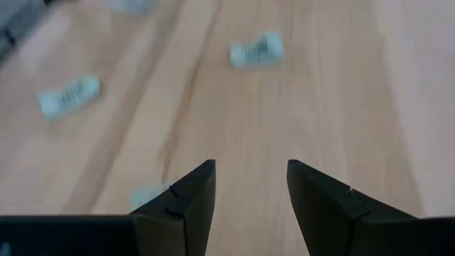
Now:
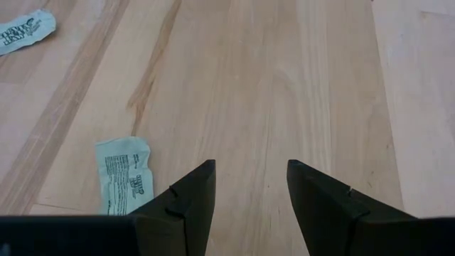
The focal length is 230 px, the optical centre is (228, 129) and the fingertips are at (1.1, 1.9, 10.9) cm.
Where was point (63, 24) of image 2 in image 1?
[106, 87]
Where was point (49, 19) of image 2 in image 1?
[94, 84]
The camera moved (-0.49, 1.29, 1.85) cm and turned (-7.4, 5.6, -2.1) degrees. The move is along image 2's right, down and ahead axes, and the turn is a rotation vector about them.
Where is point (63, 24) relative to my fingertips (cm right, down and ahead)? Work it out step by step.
In image 1: (106, 87)
Lens distortion: small
With the camera's turn undone = (106, 87) rotated by (7.4, -5.6, 2.1) degrees = (73, 46)
Disparity in y = 46 - 24 = 22 px
Pixels from centre = 46 - 129 = -83 px
Depth = (focal length × move down - pixels from centre × move ahead) / disparity = (230 × 1.29 - (-83) × 1.85) / 22 = (296.7 - (-153.55)) / 22 = 450.25 / 22 = 20.5 cm
Right of the camera ≈ -14.9 cm
Down from the camera ≈ -9.5 cm
From the fingertips = (right, down, depth) - fingertips = (-14.9, -9.5, 20.5) - (1.1, 1.9, 10.9) = (-16.0, -11.4, 9.6) cm
Would the fingertips close on that exact spot? no
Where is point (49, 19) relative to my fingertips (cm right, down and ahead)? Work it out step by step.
In image 1: (94, 84)
Lens distortion: small
With the camera's turn undone = (94, 84) rotated by (7.4, -5.6, 2.1) degrees = (59, 42)
Disparity in y = 42 - 19 = 23 px
Pixels from centre = 42 - 129 = -87 px
Depth = (focal length × move down - pixels from centre × move ahead) / disparity = (230 × 1.29 - (-87) × 1.85) / 23 = (296.7 - (-160.95)) / 23 = 457.65 / 23 = 19.9 cm
Right of the camera ≈ -15.7 cm
Down from the camera ≈ -9.6 cm
From the fingertips = (right, down, depth) - fingertips = (-15.7, -9.6, 19.9) - (1.1, 1.9, 10.9) = (-16.8, -11.5, 9.0) cm
Would the fingertips close on that exact spot? no
